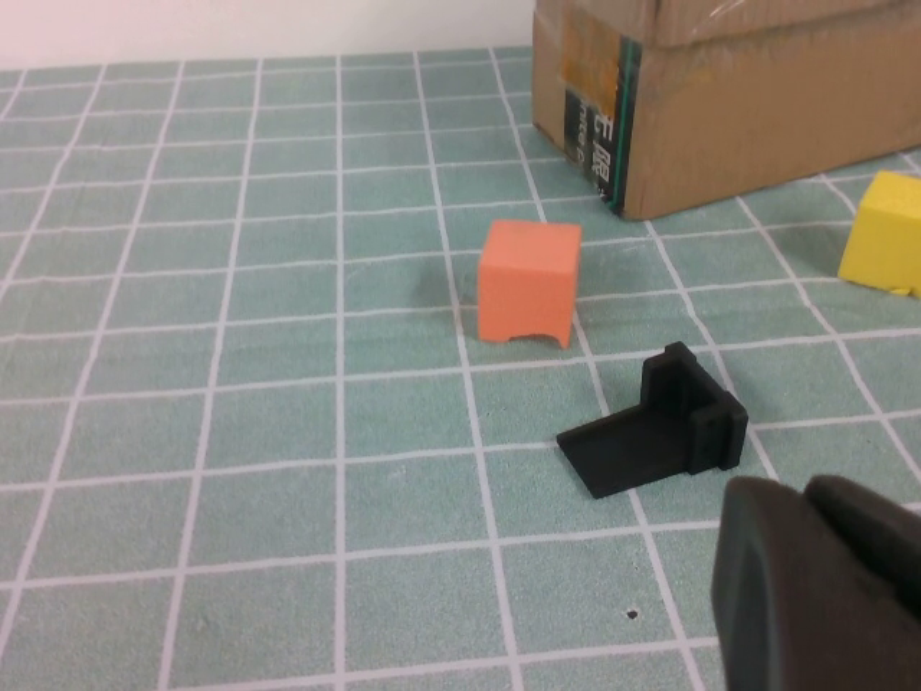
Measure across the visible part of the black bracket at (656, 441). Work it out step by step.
Actual size ≈ 5.5 cm
Edge pixels: (593, 496), (721, 387)
Apparent size = √((721 − 593)² + (496 − 387)²) = 168 px
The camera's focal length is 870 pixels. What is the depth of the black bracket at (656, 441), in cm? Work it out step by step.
Distance from the camera = focal length × actual size / apparent size = 870 × 5.5 / 168 = 28.5 cm
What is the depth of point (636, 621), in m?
0.25
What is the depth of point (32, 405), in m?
0.33
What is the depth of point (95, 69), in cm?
55.9
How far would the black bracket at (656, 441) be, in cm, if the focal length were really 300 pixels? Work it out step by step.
Distance from the camera = focal length × actual size / apparent size = 300 × 5.5 / 168 = 9.8 cm
